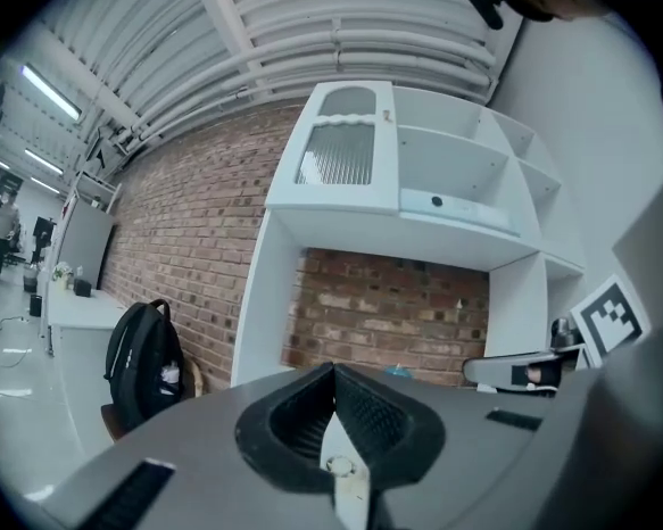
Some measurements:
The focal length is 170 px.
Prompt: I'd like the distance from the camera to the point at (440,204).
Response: ~33.7 cm.

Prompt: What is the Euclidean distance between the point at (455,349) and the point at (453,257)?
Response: ~35.5 cm.

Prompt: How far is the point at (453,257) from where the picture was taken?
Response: ~47.9 cm.

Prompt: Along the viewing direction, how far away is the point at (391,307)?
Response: ~59.9 cm.

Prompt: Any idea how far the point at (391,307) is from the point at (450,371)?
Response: ~34.6 cm.

